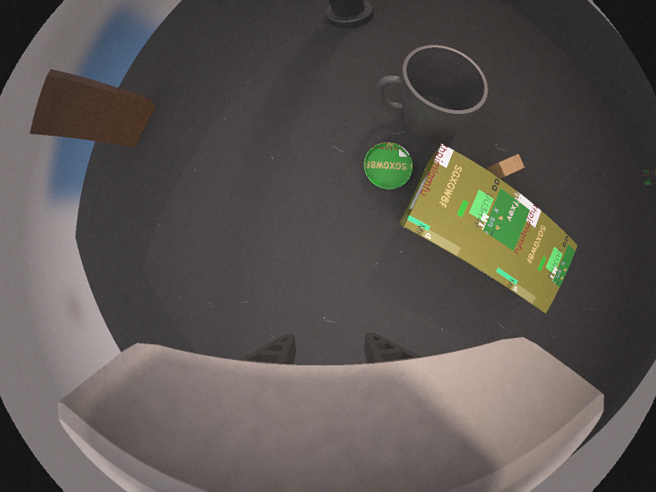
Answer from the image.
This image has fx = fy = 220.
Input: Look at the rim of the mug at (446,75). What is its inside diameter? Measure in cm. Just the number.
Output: 8.6
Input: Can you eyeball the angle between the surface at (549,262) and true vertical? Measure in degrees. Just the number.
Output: 90
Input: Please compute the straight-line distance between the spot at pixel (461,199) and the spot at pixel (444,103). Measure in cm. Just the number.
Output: 17.7
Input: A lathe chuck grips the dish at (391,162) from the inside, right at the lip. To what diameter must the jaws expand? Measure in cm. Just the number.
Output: 6.4
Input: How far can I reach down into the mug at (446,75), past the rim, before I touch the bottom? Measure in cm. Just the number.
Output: 10.6
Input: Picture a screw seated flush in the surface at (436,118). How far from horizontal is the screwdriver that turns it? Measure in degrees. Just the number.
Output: 1
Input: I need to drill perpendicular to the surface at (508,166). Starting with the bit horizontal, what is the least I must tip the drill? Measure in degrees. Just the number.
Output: 90
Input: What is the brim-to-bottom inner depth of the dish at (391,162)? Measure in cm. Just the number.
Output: 1.1
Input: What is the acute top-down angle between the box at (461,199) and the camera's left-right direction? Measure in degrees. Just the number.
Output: 26
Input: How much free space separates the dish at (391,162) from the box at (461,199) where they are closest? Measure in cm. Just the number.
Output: 1.5
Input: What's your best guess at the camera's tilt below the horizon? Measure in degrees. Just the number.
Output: 74
